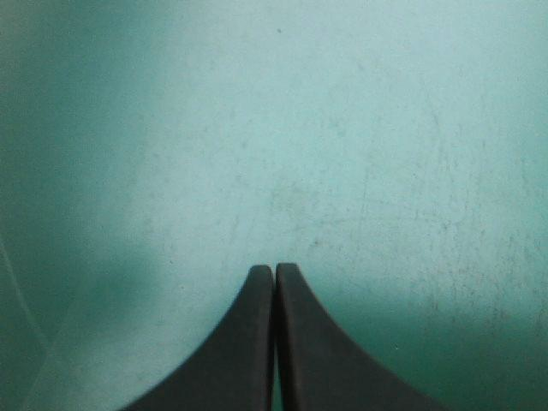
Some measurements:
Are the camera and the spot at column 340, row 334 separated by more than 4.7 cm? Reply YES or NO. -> YES.
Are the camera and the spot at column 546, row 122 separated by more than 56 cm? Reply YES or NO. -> NO.
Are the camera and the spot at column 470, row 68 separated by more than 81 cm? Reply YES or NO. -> NO.
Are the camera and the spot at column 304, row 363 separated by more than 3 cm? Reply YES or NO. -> YES.
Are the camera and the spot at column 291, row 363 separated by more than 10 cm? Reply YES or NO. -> NO.
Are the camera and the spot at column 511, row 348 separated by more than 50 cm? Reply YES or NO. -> NO.
